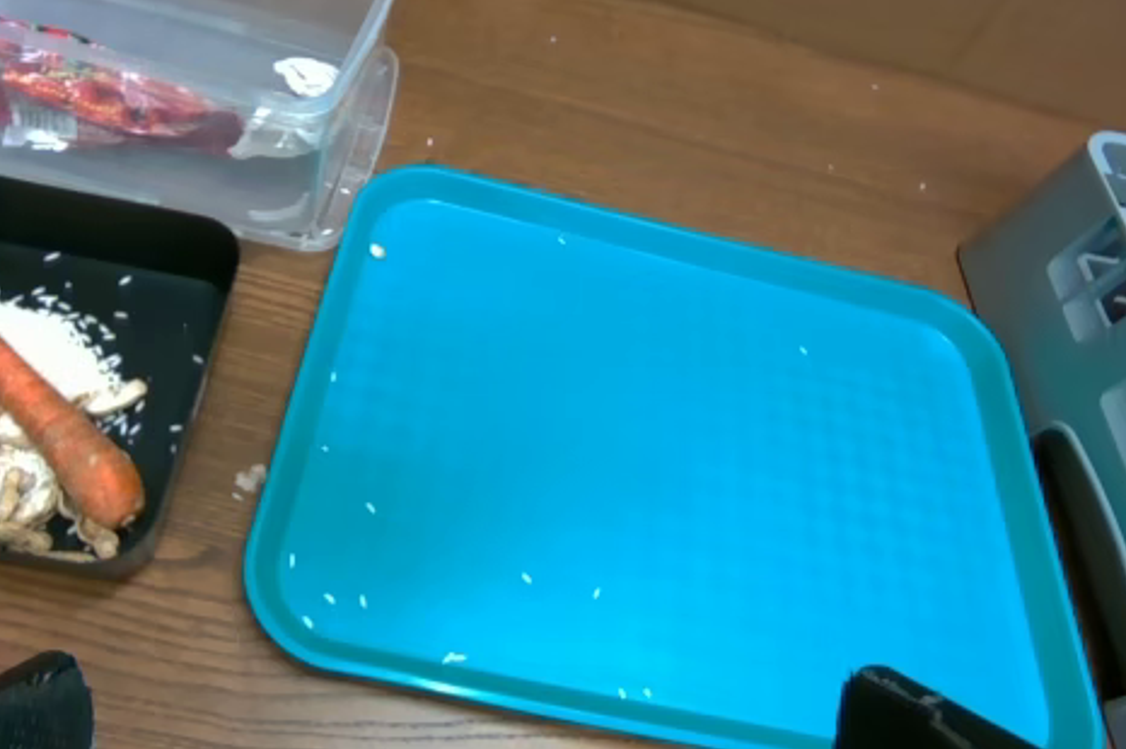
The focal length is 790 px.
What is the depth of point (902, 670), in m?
0.384
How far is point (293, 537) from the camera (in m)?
0.359
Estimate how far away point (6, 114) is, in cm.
42.5
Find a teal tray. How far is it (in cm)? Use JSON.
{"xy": [660, 440], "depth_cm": 42.3}
